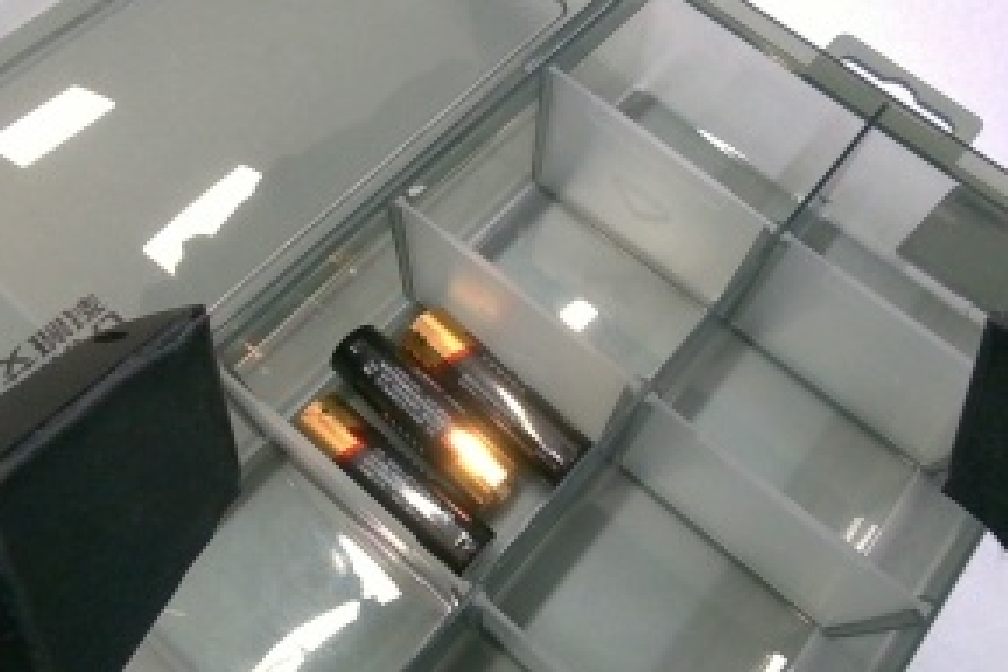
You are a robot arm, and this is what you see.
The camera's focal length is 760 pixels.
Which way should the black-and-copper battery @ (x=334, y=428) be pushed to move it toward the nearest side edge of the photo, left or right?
left
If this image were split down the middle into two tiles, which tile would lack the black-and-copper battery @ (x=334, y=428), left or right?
right
